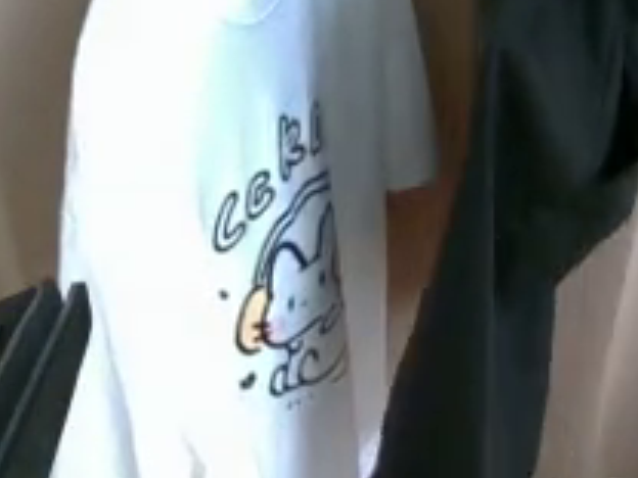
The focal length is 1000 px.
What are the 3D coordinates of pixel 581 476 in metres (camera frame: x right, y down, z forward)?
(0.376, 0.341, 1.407)

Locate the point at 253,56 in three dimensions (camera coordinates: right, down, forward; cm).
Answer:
(-3.8, -10.5, 60.8)

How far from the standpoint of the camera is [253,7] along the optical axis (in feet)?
1.941

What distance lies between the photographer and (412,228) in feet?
3.377

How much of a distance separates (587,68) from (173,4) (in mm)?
216

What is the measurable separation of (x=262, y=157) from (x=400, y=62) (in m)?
0.237

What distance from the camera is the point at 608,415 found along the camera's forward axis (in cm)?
134.8

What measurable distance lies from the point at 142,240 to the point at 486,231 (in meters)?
0.175

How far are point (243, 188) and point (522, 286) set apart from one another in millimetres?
192

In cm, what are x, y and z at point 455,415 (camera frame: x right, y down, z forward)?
(8.1, 10.5, 59.1)

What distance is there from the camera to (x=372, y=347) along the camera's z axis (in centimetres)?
94.2

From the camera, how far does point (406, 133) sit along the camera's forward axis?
90.0cm

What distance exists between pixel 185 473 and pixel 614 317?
78.4cm

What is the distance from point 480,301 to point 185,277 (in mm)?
160

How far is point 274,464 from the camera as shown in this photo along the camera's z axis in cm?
83.1

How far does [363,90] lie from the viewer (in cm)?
81.6

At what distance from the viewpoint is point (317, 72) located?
713 mm

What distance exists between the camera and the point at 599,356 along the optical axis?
1.263 meters
